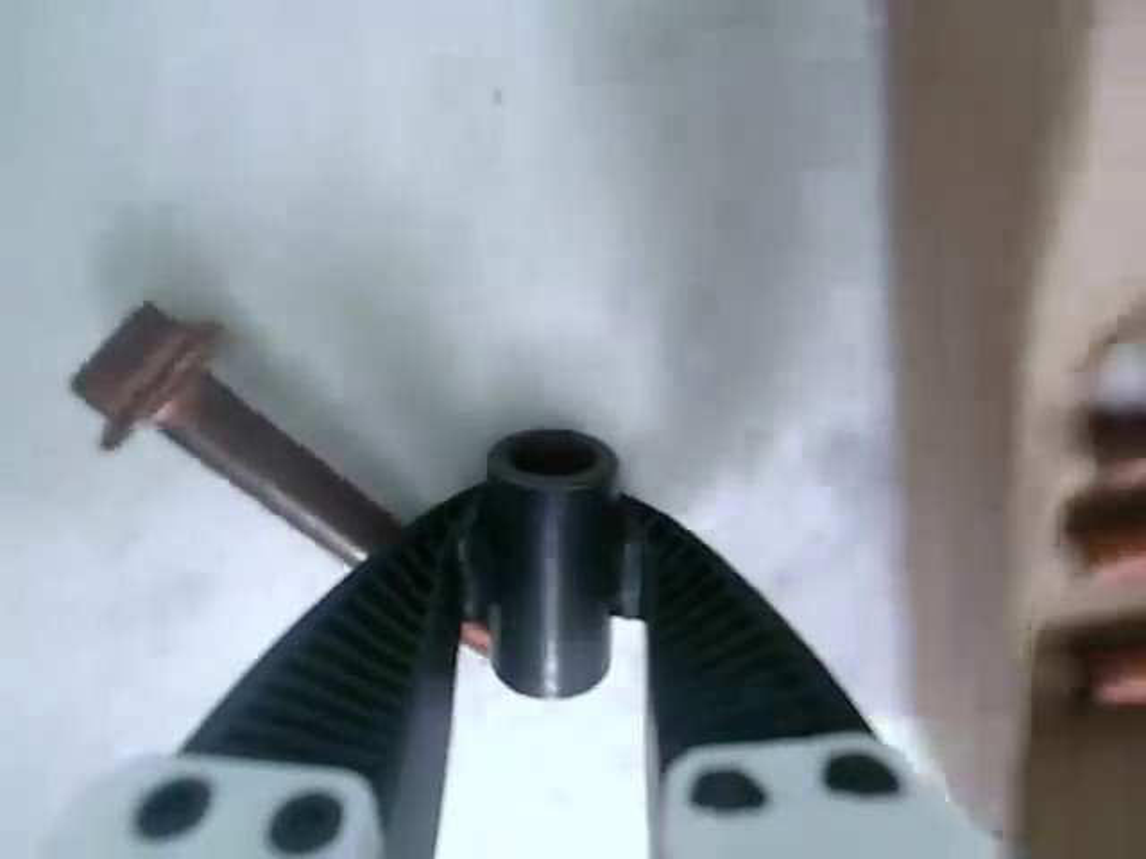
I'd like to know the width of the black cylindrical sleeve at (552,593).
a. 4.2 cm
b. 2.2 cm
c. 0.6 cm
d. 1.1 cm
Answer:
b
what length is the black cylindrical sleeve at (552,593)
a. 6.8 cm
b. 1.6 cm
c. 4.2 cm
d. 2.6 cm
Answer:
c
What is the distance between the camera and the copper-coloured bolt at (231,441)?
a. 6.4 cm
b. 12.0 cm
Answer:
b
